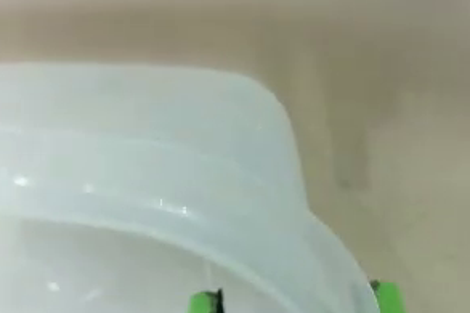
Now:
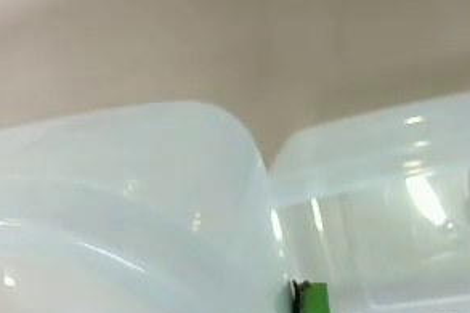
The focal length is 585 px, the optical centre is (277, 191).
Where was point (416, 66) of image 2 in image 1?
out of view
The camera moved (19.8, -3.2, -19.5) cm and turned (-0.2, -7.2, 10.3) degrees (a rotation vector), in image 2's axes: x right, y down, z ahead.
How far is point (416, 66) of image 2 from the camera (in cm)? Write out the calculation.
In image 1: out of view, so can't triangulate
Depth ≈ 29.0 cm
